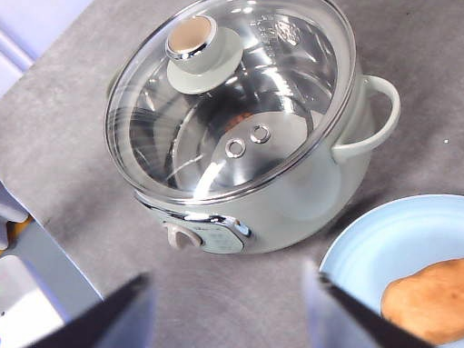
**Question:** Planning a pinch grasp on the lid: how wide is it in m? Just the number.
**Answer:** 0.233

**Question:** Check which of the lid and the tan potato is farther from the camera.
**Answer:** lid

